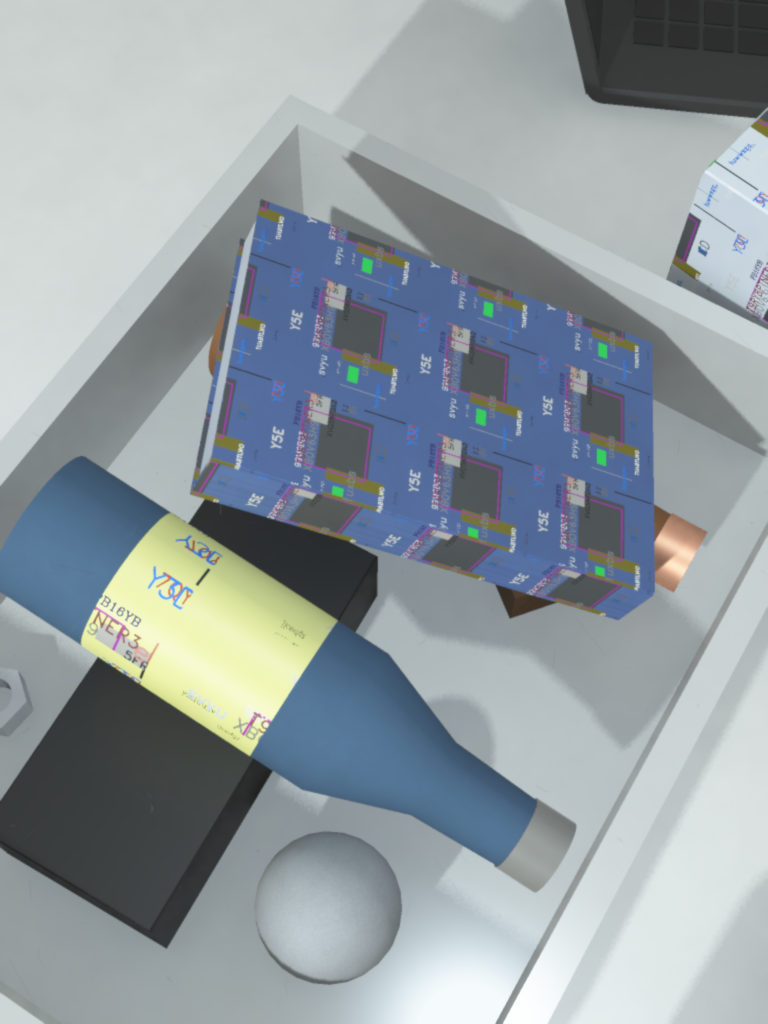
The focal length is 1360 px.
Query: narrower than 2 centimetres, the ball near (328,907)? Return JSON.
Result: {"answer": false}
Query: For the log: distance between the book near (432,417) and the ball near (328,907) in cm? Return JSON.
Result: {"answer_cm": 18.8}
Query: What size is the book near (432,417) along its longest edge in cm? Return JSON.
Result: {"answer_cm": 18.4}
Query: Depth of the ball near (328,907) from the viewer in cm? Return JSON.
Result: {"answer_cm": 49.8}
